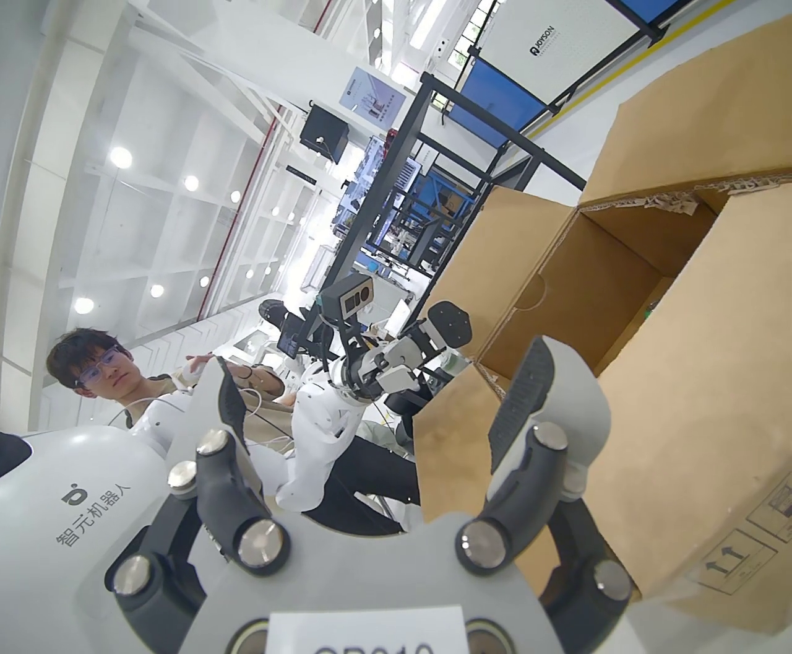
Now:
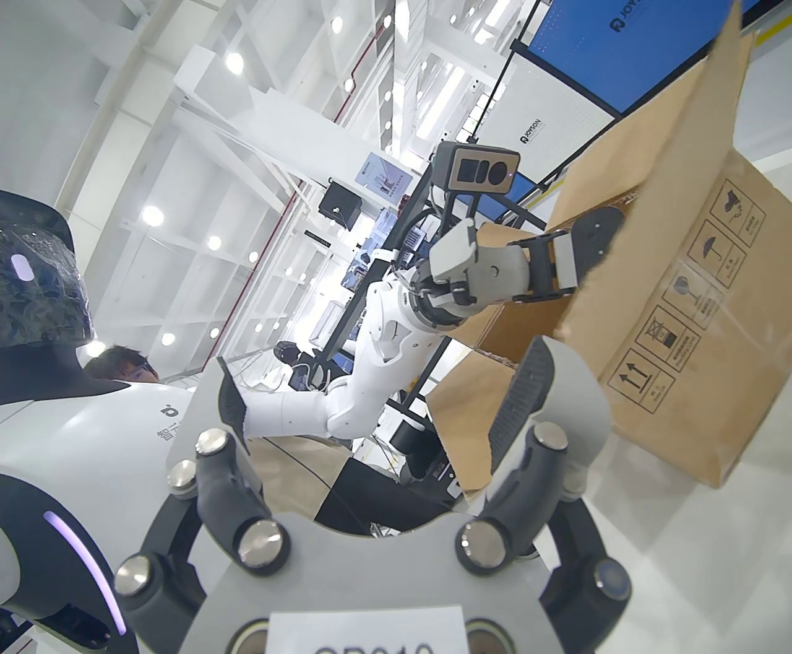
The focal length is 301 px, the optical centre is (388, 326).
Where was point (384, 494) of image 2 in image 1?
[377, 466]
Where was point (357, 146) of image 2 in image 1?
[341, 60]
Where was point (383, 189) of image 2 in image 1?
[372, 112]
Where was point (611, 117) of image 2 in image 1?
[635, 27]
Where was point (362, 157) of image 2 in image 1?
[347, 74]
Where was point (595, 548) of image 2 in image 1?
on the gripper
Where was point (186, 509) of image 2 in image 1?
on the gripper
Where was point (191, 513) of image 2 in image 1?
on the gripper
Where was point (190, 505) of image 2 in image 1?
on the gripper
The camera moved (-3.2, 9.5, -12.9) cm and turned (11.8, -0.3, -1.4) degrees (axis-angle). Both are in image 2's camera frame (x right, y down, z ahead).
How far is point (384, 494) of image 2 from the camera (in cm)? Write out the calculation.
Match in image 1: (377, 466)
Lens distortion: small
Without the rotation = (377, 466) rotated by (-11.8, 0.3, 1.4) degrees = (373, 550)
Shift in y = 550 − 494 = 56 px
Pixels from centre = 550 − 326 = 224 px
Depth = (focal length × move down − pixels from centre × move ahead) ÷ shift = (301 × 9.5 − 224 × (-12.9)) ÷ 56 = (2859.5 − (-2889.6)) ÷ 56 = 5749.1 ÷ 56 = 102.7 cm
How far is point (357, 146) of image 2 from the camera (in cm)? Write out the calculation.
Match in image 1: (341, 60)
Lens distortion: too large to triangulate
Depth by eye ≈ 409.4 cm
